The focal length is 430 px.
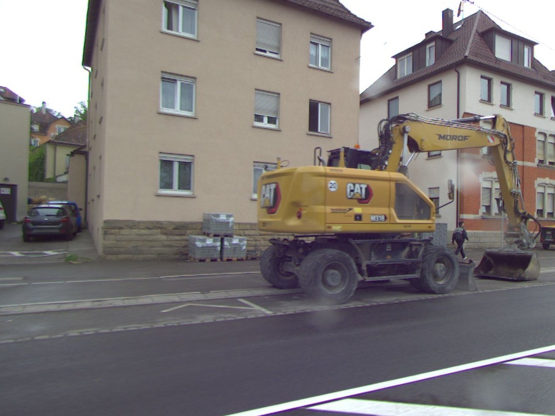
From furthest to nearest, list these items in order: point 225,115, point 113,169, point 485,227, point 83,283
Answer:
point 485,227 → point 225,115 → point 113,169 → point 83,283

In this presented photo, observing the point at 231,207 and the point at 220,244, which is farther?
the point at 231,207

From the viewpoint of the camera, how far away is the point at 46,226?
18.1 m

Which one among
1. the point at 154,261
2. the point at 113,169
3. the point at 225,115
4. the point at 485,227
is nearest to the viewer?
the point at 154,261

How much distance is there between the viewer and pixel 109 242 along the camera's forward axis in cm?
1395

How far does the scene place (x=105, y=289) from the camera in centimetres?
914

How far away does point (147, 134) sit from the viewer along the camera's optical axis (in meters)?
15.7

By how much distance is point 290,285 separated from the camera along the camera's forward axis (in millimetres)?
9811

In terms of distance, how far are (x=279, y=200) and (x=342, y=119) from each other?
38.5 ft

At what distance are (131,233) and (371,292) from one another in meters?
9.41

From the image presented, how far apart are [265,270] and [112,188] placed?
305 inches

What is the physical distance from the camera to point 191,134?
16.3m

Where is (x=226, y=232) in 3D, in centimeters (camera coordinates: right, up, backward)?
(-176, -84, -1565)

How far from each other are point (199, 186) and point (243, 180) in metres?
1.72

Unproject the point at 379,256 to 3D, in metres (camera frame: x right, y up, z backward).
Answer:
(2.04, -0.94, -8.44)

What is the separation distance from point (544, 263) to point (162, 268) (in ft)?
41.6

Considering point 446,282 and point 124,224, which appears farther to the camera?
point 124,224

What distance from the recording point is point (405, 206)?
895 centimetres

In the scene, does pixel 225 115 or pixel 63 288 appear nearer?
pixel 63 288

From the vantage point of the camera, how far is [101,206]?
1507cm

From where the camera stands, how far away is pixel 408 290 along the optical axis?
8896 mm

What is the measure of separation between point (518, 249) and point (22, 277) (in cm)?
1255

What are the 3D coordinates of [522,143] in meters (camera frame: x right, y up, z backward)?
(14.66, 3.74, -24.47)
